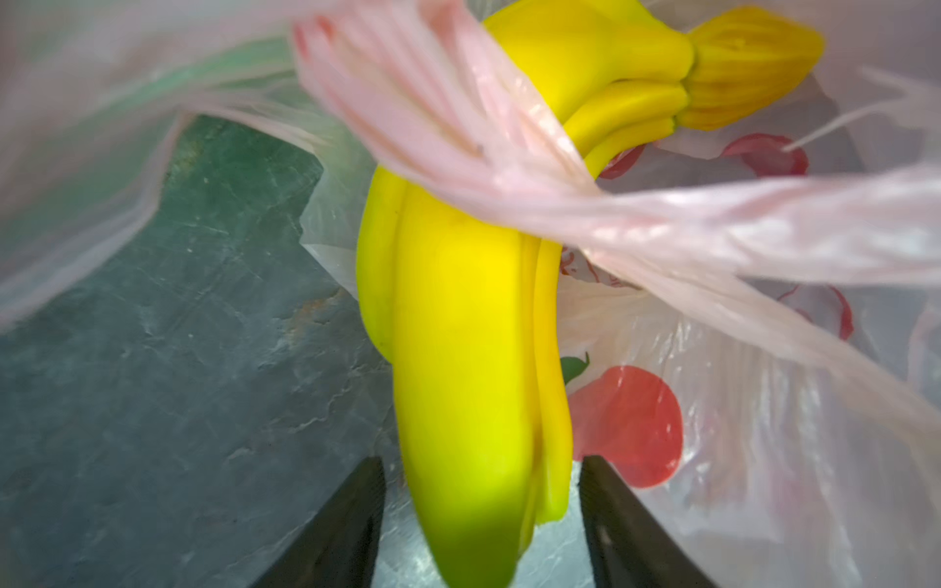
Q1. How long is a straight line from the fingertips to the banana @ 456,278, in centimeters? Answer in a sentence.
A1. From the fingertips, the distance to the banana @ 456,278 comes to 6.0 centimeters.

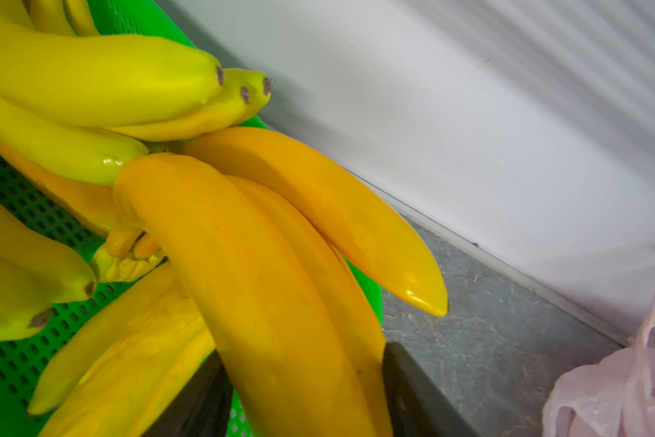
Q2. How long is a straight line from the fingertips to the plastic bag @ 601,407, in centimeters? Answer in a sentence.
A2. From the fingertips, the distance to the plastic bag comes to 36.9 centimeters.

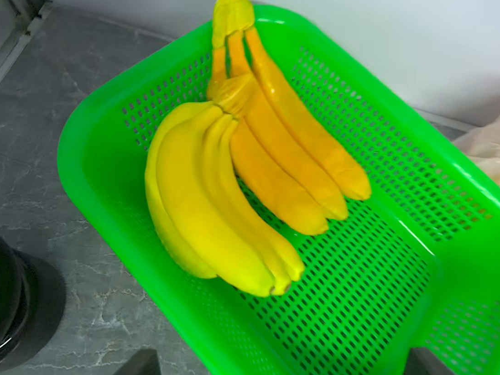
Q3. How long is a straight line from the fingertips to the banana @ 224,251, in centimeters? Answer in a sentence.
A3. From the fingertips, the distance to the banana @ 224,251 comes to 12.9 centimeters.

